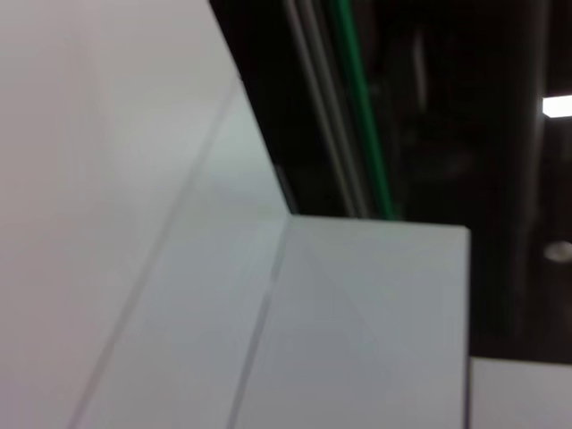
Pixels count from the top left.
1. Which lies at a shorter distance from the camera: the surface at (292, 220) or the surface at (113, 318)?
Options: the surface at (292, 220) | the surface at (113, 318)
the surface at (113, 318)
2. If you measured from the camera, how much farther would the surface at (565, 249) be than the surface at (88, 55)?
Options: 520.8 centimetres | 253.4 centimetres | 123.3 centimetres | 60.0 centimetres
253.4 centimetres
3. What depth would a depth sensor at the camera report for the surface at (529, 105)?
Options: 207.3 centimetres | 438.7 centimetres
207.3 centimetres
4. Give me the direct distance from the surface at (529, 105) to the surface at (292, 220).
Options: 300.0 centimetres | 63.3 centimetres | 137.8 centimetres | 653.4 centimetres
137.8 centimetres
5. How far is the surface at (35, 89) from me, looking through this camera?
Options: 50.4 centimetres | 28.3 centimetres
50.4 centimetres
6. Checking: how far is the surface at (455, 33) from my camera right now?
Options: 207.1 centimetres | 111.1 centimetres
207.1 centimetres
